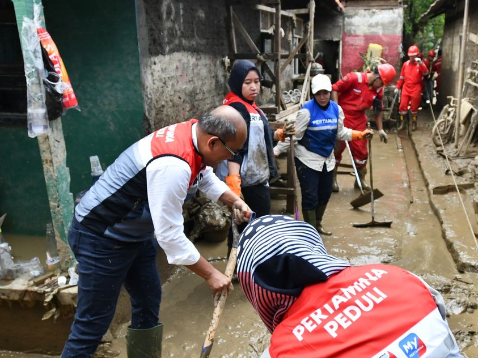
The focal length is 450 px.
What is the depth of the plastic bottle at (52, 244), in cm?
353.9
